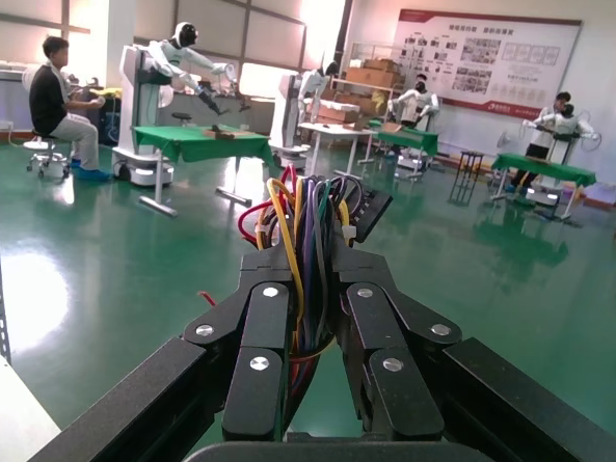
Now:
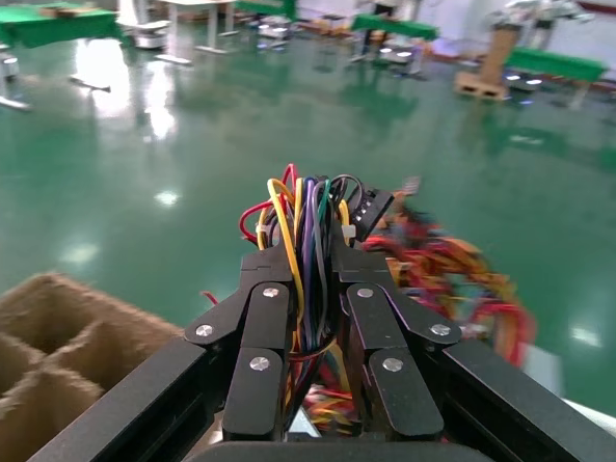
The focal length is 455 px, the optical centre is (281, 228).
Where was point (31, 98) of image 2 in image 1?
[179, 204]
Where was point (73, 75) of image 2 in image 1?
[220, 186]
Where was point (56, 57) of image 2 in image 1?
[208, 169]
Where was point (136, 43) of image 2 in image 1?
[280, 163]
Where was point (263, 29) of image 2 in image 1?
[399, 160]
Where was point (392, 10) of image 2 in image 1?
[540, 152]
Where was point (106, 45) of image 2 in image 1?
[252, 163]
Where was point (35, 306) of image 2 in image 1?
out of view
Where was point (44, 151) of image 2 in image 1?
[180, 256]
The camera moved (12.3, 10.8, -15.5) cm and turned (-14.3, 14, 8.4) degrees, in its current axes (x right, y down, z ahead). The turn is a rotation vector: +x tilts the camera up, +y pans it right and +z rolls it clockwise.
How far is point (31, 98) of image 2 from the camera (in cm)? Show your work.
Match in image 1: (179, 204)
Lens distortion: small
With the camera's turn undone = (179, 204) rotated by (14.3, -14, -8.4) degrees = (33, 105)
Disparity in y = 105 − 98 = 7 px, too small to triangulate
Depth ≈ 388.8 cm
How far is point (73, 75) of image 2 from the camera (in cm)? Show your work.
Match in image 1: (220, 186)
Lens distortion: small
With the camera's turn undone = (220, 186) rotated by (14.3, -14, -8.4) degrees = (78, 78)
Disparity in x = 78 − 73 = 5 px, too small to triangulate
Depth ≈ 456.0 cm
